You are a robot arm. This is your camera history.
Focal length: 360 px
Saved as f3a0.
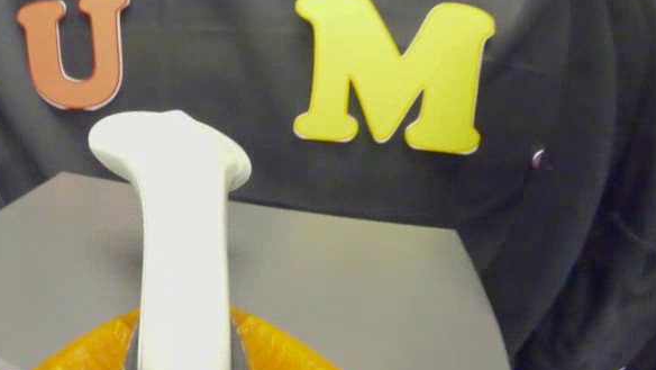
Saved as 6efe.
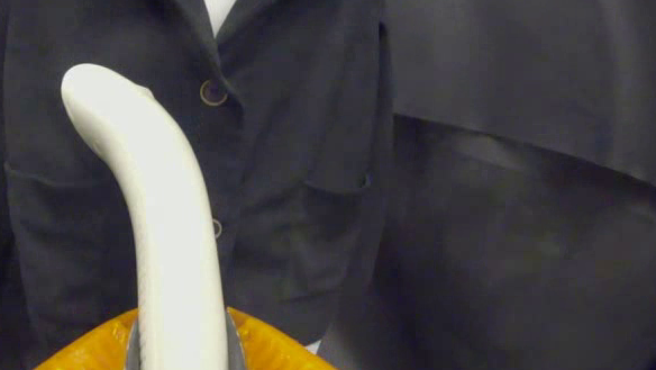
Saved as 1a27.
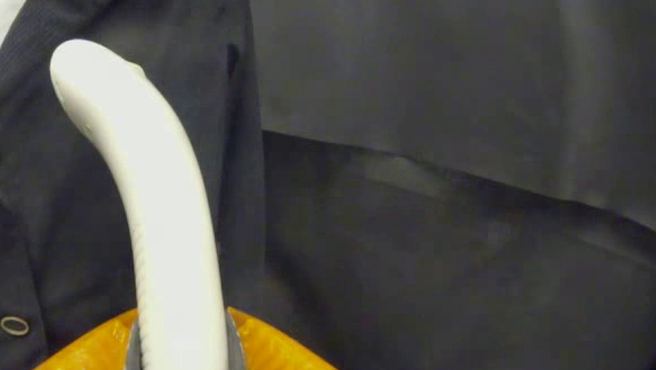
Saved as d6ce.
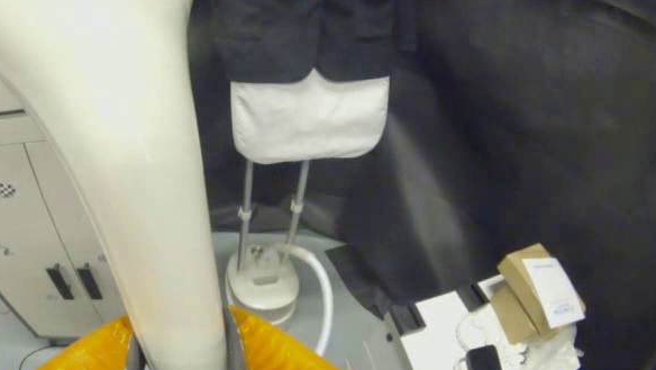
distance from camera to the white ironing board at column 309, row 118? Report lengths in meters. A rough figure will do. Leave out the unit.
0.66

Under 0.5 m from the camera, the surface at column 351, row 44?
Nope.

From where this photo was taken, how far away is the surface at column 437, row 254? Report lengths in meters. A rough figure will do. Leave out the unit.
1.08

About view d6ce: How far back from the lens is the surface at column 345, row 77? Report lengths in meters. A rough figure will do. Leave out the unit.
0.64

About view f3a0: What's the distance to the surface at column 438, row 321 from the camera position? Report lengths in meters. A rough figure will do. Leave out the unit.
0.30

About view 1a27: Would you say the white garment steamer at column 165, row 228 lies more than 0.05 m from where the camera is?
Yep.

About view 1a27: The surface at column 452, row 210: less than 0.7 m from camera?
Yep.

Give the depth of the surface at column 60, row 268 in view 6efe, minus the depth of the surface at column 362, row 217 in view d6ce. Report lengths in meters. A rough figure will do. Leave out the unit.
-1.17

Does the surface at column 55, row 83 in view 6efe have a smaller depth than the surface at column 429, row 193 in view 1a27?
Yep.

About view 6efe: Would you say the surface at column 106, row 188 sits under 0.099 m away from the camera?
Nope.

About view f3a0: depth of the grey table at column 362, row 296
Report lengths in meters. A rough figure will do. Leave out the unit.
0.32

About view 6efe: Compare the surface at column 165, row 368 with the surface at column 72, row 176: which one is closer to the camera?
surface at column 165, row 368

